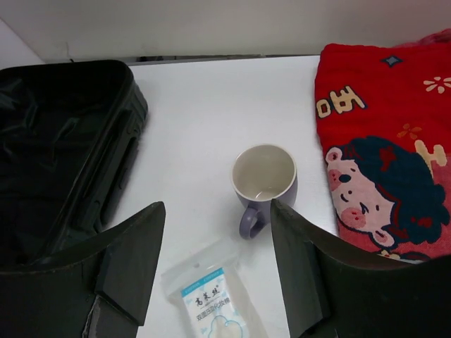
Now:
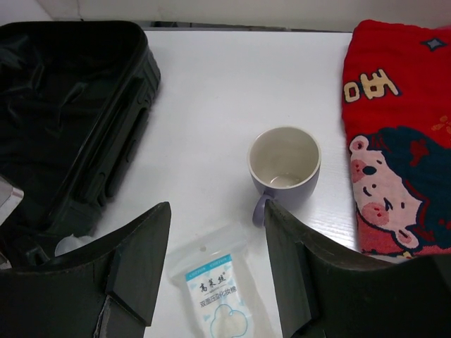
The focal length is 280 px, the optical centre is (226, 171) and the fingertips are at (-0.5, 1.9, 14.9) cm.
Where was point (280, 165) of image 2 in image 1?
[260, 180]
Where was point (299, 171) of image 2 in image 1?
[279, 184]
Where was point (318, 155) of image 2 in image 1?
[293, 169]
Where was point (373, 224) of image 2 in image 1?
[352, 228]
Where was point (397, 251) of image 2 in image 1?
[375, 250]
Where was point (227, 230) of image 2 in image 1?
[218, 245]
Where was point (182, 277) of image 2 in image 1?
[179, 293]
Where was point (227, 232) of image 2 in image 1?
[218, 247]
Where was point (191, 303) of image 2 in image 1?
[188, 318]
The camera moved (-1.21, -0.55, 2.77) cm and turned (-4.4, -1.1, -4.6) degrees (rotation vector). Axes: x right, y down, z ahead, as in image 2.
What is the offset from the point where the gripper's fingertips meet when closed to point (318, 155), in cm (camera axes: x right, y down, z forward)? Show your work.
Match in image 1: (293, 169)
Lens distortion: small
With the camera's turn undone = (293, 169) rotated by (4.4, 1.1, 4.6) degrees = (300, 153)
Disparity in x = 300 − 318 = -18 px
Pixels from centre = 300 − 226 = 74 px
Depth = (focal length × move right − pixels from centre × move ahead) / disparity = (280 × (-1.21) − 74 × 2.77) / (-18) = (-338.8 − 204.98) / (-18) = -543.78 / (-18) = 30.2 cm
Right of the camera = (x − centre x) × depth / focal length = (318 − 226) × 30.2 / 280 = 9.9 cm
Down from the camera = (y − centre y) × depth / focal length = (155 − 171) × 30.2 / 280 = -1.7 cm
Offset = (right, down, depth) − fingertips = (9.9, -1.7, 30.2) − (-0.5, 1.9, 14.9) = (10.4, -3.6, 15.3) cm
If I closed now, would that point be between the fingertips? no
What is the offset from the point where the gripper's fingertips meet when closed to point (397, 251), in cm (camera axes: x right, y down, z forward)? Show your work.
Match in image 1: (375, 250)
Lens distortion: small
With the camera's turn undone = (375, 250) rotated by (4.4, 1.1, 4.6) degrees = (373, 240)
Disparity in x = 373 − 397 = -24 px
Pixels from centre = 373 − 226 = 147 px
Depth = (focal length × move right − pixels from centre × move ahead) / disparity = (280 × (-1.21) − 147 × 2.77) / (-24) = (-338.8 − 407.19) / (-24) = -745.99 / (-24) = 31.1 cm
Right of the camera ≈ 19.2 cm
Down from the camera ≈ 9.0 cm
Offset = (right, down, depth) − fingertips = (19.2, 9.0, 31.1) − (-0.5, 1.9, 14.9) = (19.7, 7.1, 16.2) cm
If I closed now, would that point be between the fingertips? no
